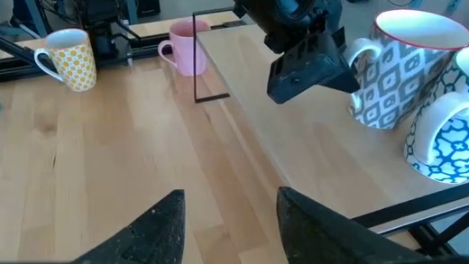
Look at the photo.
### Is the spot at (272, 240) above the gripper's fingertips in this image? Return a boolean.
False

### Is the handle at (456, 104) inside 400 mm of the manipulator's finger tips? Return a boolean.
True

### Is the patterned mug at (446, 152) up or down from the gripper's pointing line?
Down

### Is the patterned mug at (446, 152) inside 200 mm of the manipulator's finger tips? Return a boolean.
False

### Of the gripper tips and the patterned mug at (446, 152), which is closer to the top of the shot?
The patterned mug at (446, 152)

